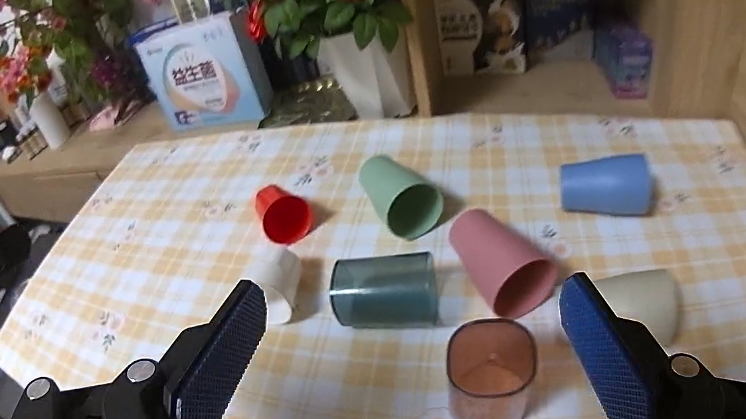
Need depth of the translucent orange-brown cup near (491,356) from the camera. In centimeters, please. A rough figure will do. 31
distance from camera to the blue cup near (613,184) (centimeters)? A rough figure will do. 41
The green cup near (421,202) or the pink cup near (509,271), farther from camera? green cup
